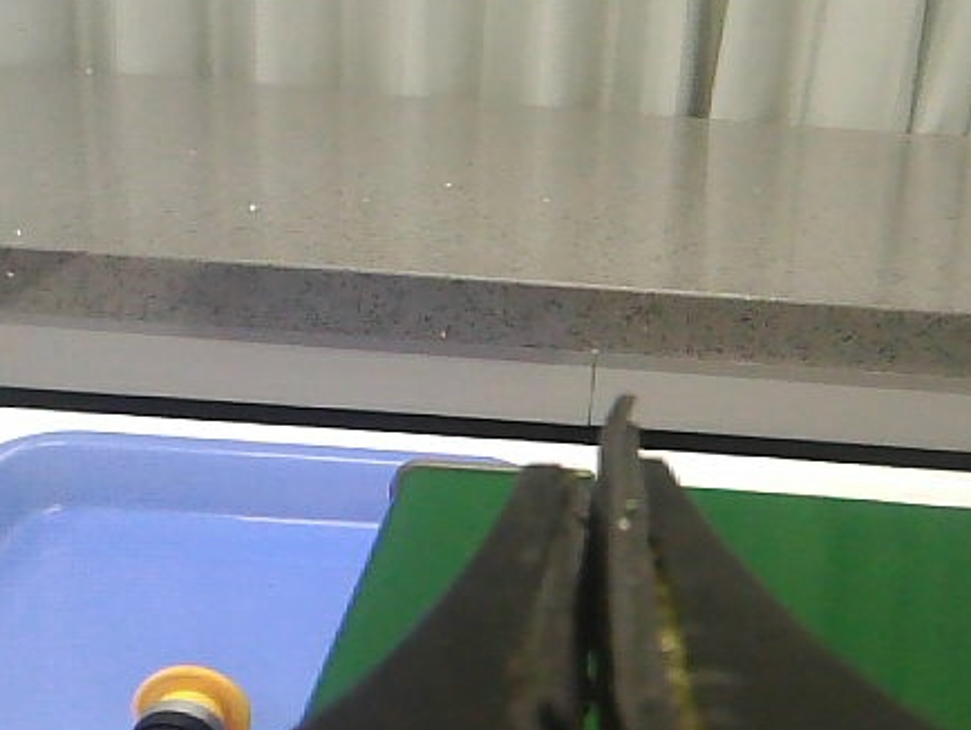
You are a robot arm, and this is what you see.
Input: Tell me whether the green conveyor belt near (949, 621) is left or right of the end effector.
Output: right
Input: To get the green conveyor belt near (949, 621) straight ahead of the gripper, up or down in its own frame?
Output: down
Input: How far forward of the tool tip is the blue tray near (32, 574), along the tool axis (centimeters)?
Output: roughly 29.4 centimeters
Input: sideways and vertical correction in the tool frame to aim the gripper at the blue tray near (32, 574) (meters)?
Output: 0.226 meters to the left, then 0.202 meters down
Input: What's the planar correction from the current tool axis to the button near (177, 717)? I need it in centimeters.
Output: 12.7 centimeters to the left, then 17.9 centimeters down
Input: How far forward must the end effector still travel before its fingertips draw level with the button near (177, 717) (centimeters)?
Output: roughly 18.4 centimeters
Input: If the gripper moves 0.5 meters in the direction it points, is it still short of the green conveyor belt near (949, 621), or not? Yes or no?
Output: no
